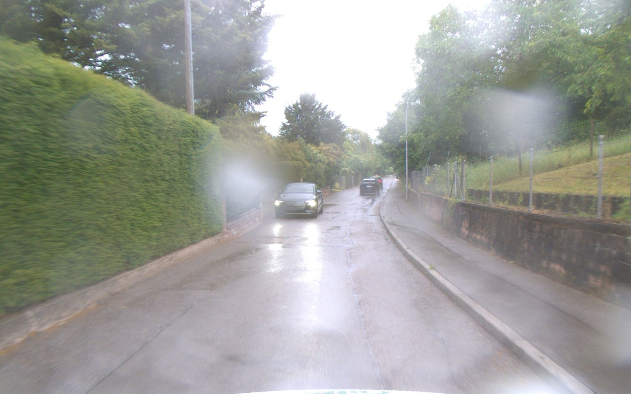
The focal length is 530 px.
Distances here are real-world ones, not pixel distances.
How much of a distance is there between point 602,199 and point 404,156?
3094cm

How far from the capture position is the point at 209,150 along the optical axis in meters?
12.4

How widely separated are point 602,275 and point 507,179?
918cm

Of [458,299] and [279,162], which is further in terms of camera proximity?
[279,162]

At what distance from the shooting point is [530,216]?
30.9ft

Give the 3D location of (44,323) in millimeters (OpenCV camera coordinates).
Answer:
(-2896, 1295, 5562)

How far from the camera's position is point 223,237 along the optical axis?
14.2 m

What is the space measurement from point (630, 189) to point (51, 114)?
792 centimetres

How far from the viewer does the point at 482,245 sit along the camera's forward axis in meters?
12.3

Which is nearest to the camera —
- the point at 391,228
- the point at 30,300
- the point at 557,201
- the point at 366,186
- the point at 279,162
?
the point at 30,300

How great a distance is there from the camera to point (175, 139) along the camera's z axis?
9896 mm

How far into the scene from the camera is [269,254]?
12084 mm

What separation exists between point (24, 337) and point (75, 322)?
99 cm

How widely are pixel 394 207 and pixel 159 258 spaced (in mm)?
19914

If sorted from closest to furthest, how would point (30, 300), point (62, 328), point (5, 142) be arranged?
point (5, 142)
point (30, 300)
point (62, 328)

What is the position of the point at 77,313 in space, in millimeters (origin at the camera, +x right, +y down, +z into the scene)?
(-2912, 1363, 6353)

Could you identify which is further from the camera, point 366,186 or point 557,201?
point 366,186

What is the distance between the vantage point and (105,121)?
680 centimetres

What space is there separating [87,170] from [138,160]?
5.35 ft

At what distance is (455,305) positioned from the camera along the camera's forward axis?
7245 mm

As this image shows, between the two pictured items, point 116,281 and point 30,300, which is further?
point 116,281

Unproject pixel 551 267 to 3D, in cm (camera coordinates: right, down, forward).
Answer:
(367, 111, 842)

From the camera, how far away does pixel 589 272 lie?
7.26 meters
